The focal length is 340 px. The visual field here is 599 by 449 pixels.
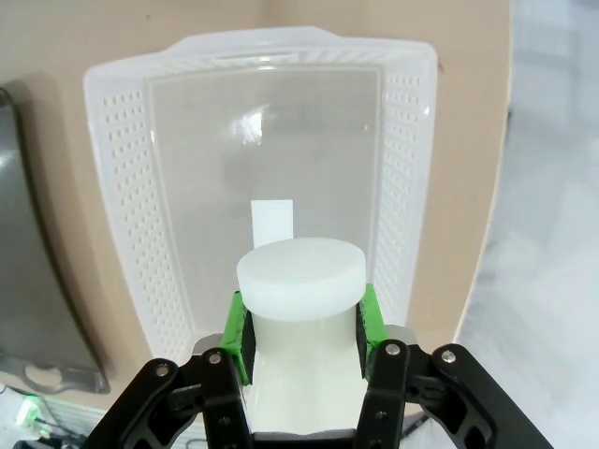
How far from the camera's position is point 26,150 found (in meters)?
0.249

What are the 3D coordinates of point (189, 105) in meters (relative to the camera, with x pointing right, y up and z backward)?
(-0.088, 0.101, -0.246)

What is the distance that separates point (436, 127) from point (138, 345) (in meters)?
0.394

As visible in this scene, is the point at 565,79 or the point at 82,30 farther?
the point at 565,79

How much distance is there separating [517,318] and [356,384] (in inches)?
43.69

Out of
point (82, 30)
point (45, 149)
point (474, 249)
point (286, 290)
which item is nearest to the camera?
point (286, 290)

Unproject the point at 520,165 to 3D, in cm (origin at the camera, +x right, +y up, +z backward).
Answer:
(69.9, 21.6, -90.3)

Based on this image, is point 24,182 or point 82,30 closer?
point 82,30

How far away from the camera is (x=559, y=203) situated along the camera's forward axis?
775 millimetres

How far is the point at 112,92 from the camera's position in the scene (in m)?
0.190

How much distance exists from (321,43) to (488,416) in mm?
184

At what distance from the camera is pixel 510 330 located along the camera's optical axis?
98.2 centimetres

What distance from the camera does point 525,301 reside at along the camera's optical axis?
923 mm

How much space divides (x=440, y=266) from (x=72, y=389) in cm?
50.7

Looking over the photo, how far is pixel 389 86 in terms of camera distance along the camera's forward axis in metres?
0.237

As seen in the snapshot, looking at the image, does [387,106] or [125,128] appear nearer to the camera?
[125,128]

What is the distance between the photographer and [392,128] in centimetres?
24.2

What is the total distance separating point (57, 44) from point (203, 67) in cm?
14.7

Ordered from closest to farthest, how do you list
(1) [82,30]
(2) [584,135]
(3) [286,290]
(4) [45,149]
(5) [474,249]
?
(3) [286,290], (1) [82,30], (4) [45,149], (5) [474,249], (2) [584,135]

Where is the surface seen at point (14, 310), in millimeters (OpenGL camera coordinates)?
(-386, -104, -331)

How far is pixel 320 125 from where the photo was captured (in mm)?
259

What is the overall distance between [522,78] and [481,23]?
33.77 inches

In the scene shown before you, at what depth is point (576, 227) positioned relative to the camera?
0.718 meters
